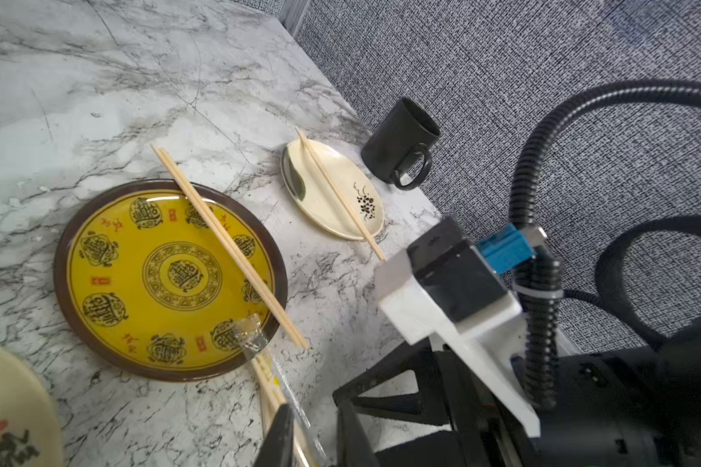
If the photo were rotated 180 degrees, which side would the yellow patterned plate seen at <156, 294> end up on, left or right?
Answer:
Right
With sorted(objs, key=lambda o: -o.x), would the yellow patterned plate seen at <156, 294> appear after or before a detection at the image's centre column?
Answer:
After
